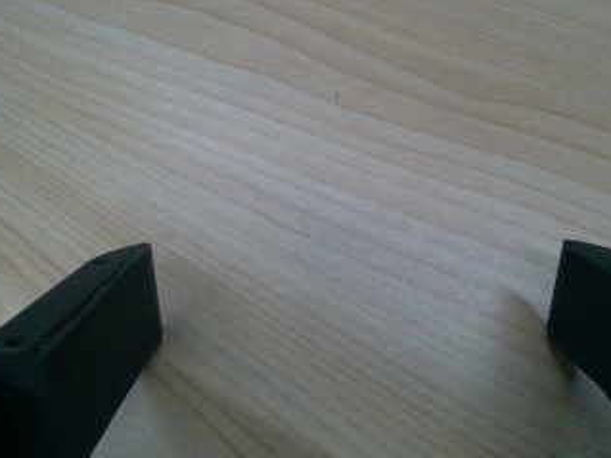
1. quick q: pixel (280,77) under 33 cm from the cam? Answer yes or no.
Yes
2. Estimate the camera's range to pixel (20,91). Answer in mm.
Close to 134 mm.
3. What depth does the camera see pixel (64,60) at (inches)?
Looks like 5.5 in.
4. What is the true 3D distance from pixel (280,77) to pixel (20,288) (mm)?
About 93 mm.
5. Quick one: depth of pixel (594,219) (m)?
Estimated at 0.107 m.
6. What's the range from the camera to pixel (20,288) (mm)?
Roughly 103 mm from the viewpoint.
